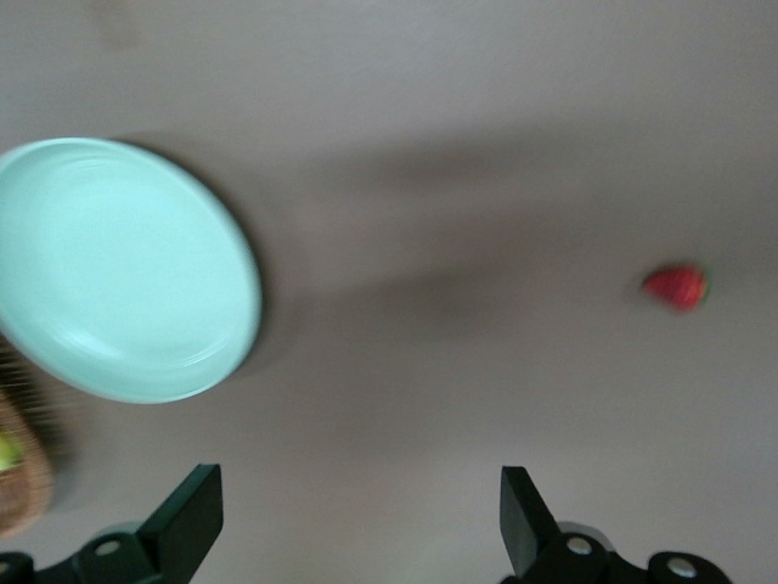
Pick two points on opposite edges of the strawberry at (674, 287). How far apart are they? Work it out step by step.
True span ≈ 3.2 cm
Edge pixels: (666, 304), (687, 262)
Apparent span = √((687 − 666)² + (304 − 262)²) = 47 px
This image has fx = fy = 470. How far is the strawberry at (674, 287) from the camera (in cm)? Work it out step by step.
Distance = focal length × true span ÷ apparent span = 470 × 3.2 ÷ 47 = 32.0 cm
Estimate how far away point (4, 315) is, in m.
0.34
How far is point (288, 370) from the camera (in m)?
0.38
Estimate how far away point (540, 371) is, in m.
0.36
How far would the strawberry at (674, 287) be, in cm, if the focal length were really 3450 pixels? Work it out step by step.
Distance = focal length × true span ÷ apparent span = 3450 × 3.2 ÷ 47 = 234.9 cm
